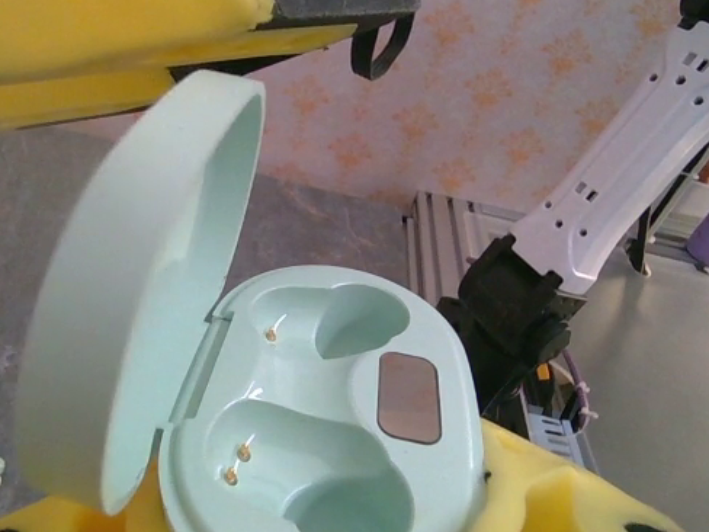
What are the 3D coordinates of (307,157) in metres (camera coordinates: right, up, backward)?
(-0.064, 0.146, -0.762)

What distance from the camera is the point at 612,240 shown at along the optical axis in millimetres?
422

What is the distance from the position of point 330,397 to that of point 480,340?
0.435m

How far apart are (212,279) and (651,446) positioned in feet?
1.852

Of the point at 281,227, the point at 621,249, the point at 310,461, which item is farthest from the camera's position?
the point at 621,249

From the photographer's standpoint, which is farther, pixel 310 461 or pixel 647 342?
pixel 647 342

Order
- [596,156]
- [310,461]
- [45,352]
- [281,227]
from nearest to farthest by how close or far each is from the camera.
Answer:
[45,352]
[310,461]
[596,156]
[281,227]

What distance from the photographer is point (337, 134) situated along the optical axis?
29.14 inches

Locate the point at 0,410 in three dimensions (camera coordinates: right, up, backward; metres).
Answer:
(-0.259, -0.106, -0.401)

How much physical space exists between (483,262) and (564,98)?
0.334 metres

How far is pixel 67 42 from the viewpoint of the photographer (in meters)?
0.065

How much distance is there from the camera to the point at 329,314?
0.315 feet

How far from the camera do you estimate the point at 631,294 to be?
0.725 metres

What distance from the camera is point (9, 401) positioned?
40.9 cm

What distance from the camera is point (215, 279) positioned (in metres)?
0.095

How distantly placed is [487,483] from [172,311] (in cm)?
5.0

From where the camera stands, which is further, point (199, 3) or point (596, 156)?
point (596, 156)

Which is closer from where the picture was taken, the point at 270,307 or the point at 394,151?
the point at 270,307

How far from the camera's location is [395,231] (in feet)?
2.298

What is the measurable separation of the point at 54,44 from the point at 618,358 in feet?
2.163

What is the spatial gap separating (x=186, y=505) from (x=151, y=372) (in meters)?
0.021

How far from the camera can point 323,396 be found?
0.075 m

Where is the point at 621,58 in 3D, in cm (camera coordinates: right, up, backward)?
(30.5, 23.8, -66.9)
